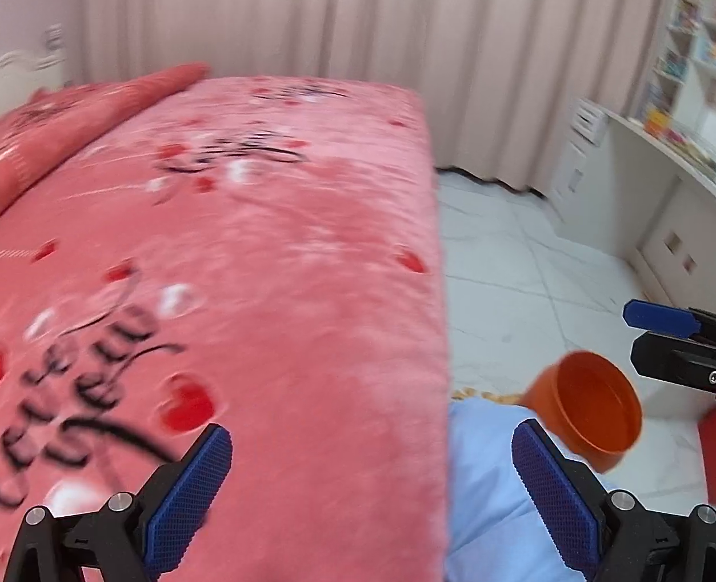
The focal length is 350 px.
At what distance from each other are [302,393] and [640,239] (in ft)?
6.679

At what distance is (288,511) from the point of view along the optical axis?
19.3 cm

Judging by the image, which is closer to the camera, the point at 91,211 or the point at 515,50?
the point at 91,211

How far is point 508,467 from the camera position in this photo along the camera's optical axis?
0.799ft

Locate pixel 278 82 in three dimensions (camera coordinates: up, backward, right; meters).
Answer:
(0.838, -1.197, -0.317)

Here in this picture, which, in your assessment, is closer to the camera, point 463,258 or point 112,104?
point 112,104

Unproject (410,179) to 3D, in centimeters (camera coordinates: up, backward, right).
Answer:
(19.6, -59.3, 8.9)

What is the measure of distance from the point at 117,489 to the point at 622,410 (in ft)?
2.517

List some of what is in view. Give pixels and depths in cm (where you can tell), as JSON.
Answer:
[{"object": "red packet", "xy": [713, 445]}, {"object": "orange trash bin", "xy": [596, 410], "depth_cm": 58.2}, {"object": "pink heart-patterned cover", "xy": [230, 284], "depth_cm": 34.5}]

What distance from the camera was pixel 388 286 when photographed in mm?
379

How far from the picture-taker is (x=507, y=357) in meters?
0.980

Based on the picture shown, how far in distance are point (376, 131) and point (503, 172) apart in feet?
4.432

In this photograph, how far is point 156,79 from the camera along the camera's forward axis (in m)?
1.010

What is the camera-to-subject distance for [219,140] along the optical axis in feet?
2.239

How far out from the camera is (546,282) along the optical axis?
4.228ft

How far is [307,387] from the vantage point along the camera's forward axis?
0.270 meters

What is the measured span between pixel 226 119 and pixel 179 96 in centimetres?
54.3

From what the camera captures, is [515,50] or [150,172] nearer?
[150,172]
